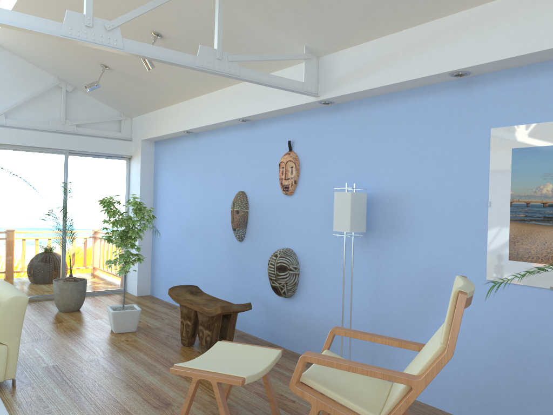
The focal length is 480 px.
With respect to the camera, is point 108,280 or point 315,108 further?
point 108,280

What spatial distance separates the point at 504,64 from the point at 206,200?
3684mm

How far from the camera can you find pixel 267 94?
14.6 feet

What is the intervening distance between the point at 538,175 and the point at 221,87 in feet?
10.8

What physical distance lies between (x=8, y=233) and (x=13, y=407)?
359 cm

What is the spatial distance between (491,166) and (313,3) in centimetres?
161

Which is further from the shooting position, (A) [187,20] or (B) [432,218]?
(A) [187,20]

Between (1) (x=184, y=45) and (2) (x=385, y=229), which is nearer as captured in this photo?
(2) (x=385, y=229)

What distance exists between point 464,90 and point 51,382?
3529mm

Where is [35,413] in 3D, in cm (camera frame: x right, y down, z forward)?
(-149, 128, 297)

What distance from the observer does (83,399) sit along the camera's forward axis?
321cm

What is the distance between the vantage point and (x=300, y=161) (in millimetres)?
4369

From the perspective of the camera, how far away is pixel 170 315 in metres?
5.67

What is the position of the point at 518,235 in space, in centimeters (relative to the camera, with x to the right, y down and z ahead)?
(142, 17, 282)

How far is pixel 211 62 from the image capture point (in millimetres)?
3282

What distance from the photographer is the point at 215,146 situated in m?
5.54

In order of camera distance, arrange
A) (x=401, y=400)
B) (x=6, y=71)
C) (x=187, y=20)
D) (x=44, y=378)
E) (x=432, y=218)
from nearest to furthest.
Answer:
1. (x=401, y=400)
2. (x=432, y=218)
3. (x=44, y=378)
4. (x=187, y=20)
5. (x=6, y=71)

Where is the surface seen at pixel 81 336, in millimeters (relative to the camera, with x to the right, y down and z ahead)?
(-1901, 1259, 4663)

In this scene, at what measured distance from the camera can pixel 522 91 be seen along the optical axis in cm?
283

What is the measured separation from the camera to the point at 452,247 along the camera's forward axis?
10.4ft

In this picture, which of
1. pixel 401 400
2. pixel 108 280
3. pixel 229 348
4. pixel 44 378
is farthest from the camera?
pixel 108 280

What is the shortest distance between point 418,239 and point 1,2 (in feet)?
17.0

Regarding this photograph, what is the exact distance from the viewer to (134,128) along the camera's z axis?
6946mm
